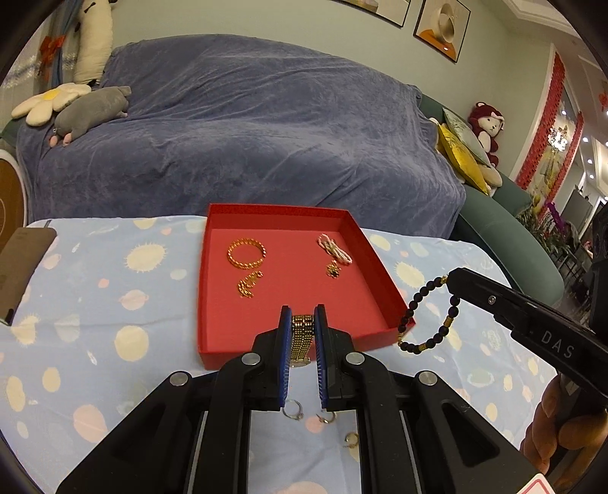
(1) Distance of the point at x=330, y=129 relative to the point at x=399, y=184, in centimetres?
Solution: 42.3 cm.
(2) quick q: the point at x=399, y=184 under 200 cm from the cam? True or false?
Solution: True.
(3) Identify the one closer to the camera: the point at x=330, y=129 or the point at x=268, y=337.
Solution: The point at x=268, y=337.
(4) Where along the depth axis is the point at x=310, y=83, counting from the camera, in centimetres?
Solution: 97.4 cm.
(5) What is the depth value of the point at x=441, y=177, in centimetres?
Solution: 103.9 cm.
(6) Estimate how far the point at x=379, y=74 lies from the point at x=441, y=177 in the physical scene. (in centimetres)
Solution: 80.8 cm.
